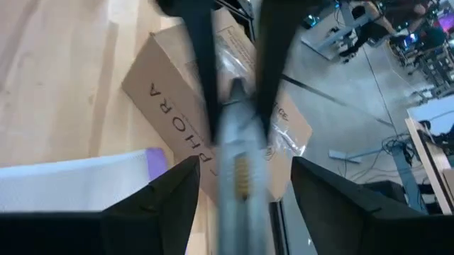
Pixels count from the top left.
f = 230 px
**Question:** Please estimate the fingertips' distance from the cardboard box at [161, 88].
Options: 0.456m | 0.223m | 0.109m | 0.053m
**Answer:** 0.223m

